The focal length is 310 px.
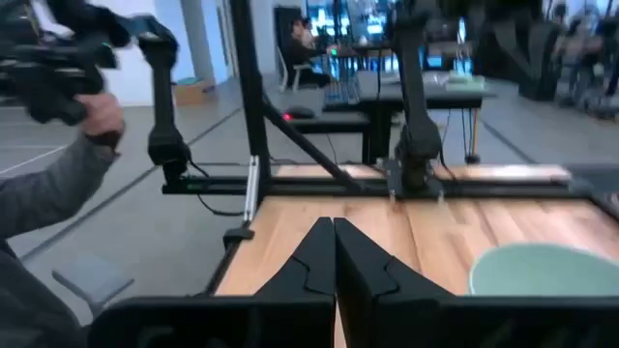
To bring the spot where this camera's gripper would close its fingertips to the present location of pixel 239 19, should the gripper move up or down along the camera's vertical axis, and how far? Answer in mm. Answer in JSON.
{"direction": "up", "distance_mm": 326}

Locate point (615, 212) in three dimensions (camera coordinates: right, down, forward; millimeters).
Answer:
(603, 69, 610)

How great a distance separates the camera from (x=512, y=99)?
4501mm

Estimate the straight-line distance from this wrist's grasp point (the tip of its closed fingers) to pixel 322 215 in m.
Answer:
0.59

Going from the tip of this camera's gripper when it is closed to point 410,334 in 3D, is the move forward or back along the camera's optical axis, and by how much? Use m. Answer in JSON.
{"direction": "back", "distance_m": 0.065}

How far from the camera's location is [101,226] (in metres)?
2.35

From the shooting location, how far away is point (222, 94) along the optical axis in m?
5.94

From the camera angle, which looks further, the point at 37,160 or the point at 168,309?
the point at 37,160

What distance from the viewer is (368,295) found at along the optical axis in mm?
62

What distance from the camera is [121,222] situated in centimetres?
237.2

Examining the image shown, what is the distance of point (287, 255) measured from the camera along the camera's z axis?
579 millimetres

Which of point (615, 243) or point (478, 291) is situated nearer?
point (478, 291)

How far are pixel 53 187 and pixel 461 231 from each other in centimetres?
76.9

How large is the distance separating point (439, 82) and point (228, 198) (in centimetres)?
89.2

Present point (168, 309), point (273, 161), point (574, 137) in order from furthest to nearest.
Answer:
point (574, 137) > point (273, 161) > point (168, 309)

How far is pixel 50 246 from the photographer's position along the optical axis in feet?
7.05

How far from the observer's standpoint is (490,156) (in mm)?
2811

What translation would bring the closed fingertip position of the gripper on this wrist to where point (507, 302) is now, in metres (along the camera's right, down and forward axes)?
(0.012, -0.004, -0.074)

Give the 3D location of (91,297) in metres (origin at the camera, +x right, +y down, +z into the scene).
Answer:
(-0.464, 0.258, 0.667)

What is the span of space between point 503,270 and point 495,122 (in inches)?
155.51

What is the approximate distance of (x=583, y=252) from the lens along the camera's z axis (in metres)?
0.31

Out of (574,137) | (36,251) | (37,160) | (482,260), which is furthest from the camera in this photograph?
(37,160)

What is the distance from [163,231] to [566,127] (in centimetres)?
409.1

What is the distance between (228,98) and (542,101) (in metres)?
4.89

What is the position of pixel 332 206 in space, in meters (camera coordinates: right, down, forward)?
(0.057, 0.068, 0.723)

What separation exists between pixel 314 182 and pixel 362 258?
0.73 m
